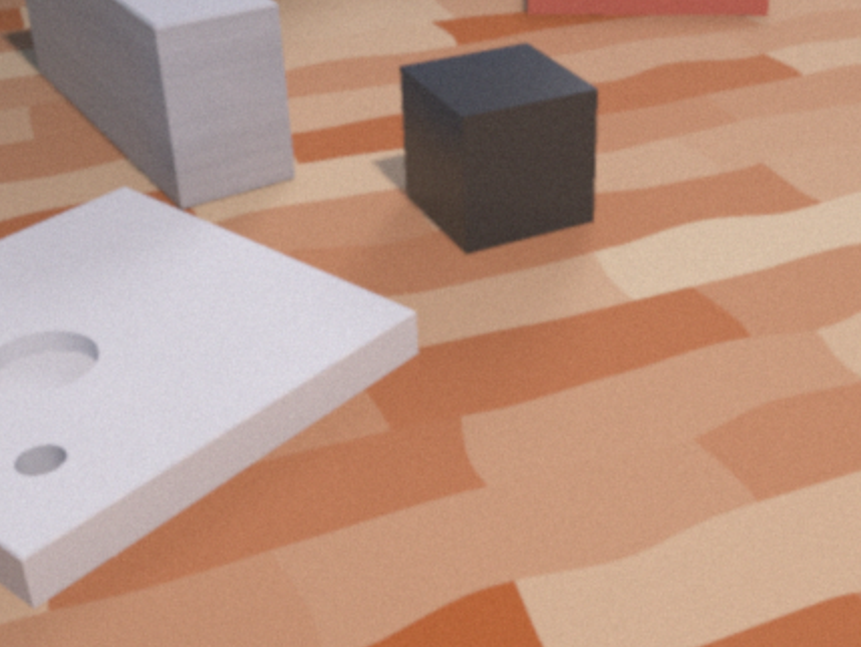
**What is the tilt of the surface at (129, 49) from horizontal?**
~90 deg.

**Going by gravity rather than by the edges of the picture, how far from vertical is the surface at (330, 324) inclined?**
~90 deg.

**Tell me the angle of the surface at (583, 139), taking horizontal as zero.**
~90 deg.

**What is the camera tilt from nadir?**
~58 deg.

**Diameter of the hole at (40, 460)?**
~0.010 meters.

